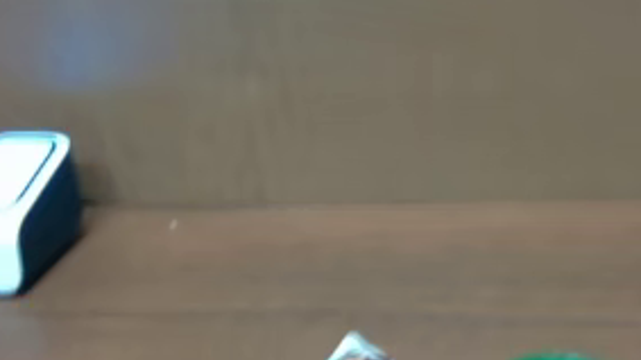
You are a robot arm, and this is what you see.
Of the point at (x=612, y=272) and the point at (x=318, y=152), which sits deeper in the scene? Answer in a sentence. The point at (x=318, y=152) is more distant.
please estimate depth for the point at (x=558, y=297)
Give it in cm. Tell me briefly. Depth: 50.2 centimeters.
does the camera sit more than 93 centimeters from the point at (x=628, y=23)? nope
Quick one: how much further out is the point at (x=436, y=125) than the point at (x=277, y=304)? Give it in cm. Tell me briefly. Approximately 8.5 centimeters.
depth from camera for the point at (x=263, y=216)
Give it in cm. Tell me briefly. 65.7 centimeters.
